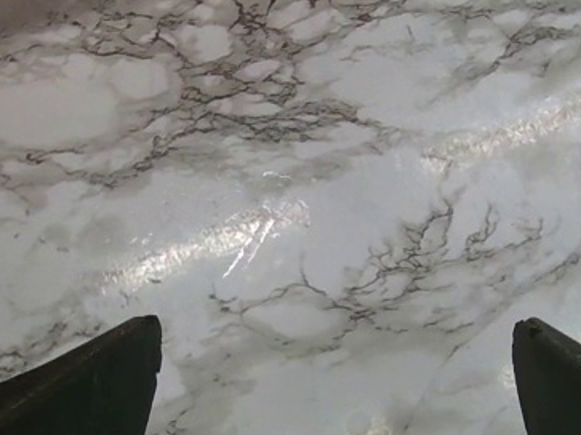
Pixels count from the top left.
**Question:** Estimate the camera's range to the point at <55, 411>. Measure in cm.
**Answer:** about 10.3 cm

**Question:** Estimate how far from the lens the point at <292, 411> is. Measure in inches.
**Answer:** about 14.0 in

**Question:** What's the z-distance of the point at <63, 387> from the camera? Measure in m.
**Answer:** about 0.106 m

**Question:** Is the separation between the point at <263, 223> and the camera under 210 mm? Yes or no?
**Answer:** no

